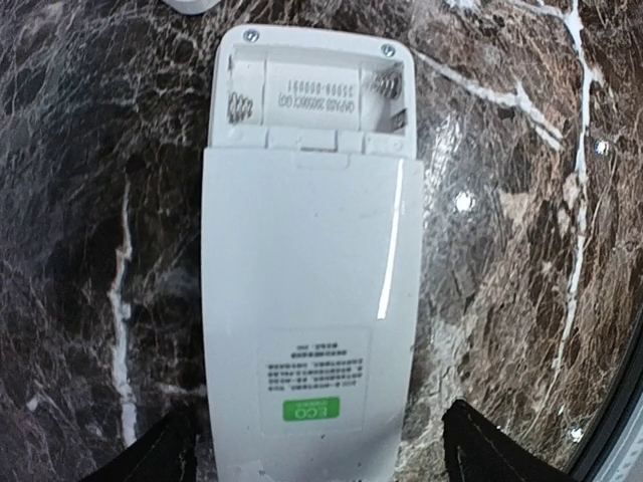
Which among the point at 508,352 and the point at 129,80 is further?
the point at 508,352

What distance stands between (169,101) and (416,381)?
11.7cm

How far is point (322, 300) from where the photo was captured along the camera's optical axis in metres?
0.080

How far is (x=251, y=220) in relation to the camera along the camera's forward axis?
0.076m

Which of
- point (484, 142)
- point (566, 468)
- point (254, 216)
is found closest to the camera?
point (254, 216)

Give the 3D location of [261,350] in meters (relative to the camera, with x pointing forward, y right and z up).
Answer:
(0.079, -0.012, -0.026)

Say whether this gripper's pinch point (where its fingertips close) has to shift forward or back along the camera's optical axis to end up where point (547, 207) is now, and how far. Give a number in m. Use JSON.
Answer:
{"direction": "forward", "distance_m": 0.018}

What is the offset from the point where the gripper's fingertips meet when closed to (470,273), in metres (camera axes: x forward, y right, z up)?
(0.014, 0.050, 0.044)

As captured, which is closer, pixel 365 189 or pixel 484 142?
pixel 365 189

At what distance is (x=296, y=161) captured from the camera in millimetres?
77

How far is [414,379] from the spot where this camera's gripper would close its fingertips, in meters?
0.036

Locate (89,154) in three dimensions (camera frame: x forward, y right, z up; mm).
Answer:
(84, -65, 26)

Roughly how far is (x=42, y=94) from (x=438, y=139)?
128 mm

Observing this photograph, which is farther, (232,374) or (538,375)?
(538,375)

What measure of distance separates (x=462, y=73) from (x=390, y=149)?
5.1 centimetres

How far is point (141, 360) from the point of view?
9.1 centimetres

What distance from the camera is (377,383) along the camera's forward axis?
0.085 metres

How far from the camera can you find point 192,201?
9.0 centimetres

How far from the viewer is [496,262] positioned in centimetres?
10.8

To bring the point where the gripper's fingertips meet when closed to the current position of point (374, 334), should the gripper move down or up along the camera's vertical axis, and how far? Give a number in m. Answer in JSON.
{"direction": "up", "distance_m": 0.031}

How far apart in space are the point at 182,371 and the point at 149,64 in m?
0.092

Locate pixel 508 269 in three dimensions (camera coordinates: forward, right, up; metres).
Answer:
(0.109, 0.070, -0.010)

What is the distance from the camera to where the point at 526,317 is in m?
0.113

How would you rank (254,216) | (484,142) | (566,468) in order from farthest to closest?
(566,468), (484,142), (254,216)

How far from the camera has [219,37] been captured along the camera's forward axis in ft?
0.285

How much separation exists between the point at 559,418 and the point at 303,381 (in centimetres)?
14.1

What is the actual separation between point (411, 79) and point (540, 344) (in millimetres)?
113
